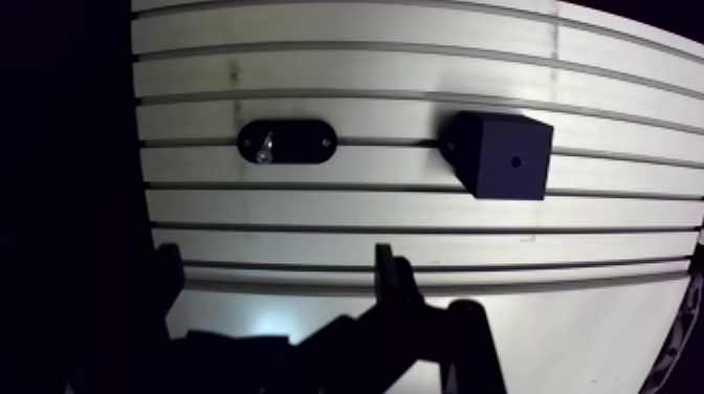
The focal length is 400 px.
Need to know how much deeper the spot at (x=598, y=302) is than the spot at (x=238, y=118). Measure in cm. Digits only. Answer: 7.1
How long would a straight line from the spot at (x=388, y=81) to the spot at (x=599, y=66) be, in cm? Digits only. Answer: 25.5
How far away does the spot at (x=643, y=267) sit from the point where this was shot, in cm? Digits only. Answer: 47.3
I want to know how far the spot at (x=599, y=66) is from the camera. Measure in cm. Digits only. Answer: 37.9
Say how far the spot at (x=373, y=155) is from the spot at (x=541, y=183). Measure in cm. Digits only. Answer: 17.6
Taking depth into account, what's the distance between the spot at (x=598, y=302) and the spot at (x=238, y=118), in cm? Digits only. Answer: 52.8
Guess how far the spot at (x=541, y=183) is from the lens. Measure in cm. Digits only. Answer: 35.7
